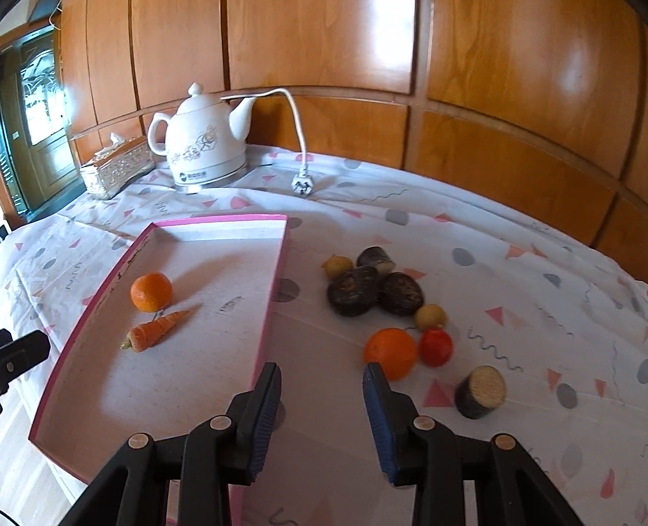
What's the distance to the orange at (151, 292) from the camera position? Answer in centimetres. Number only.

21.3

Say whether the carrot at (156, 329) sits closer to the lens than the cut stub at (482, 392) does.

no

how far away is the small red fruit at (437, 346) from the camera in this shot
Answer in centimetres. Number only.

19.9

